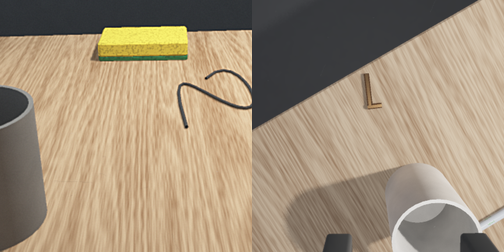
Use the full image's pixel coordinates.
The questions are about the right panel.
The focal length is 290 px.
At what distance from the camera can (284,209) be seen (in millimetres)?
359

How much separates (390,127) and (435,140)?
5.5 cm

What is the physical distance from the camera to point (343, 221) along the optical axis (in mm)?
364

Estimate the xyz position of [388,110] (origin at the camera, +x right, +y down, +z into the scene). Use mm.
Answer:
(12, -18, 343)

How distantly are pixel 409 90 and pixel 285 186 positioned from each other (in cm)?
19.2

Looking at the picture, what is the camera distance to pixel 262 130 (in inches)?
13.48

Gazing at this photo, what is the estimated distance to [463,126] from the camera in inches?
13.74

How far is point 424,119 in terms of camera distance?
13.63 inches

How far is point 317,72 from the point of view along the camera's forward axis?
920mm

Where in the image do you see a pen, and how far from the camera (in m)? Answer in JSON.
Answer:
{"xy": [497, 216], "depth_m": 0.359}

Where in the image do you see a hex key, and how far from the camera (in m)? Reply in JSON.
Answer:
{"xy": [369, 94], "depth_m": 0.334}

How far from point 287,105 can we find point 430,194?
0.767 meters

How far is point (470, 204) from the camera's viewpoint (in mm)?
365

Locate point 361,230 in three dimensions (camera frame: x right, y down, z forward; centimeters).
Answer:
(-2.1, 13.2, 36.7)

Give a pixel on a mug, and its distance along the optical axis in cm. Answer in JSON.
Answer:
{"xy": [427, 223], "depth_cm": 35.7}

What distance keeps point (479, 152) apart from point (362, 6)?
690mm

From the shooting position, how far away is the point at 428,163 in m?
0.355
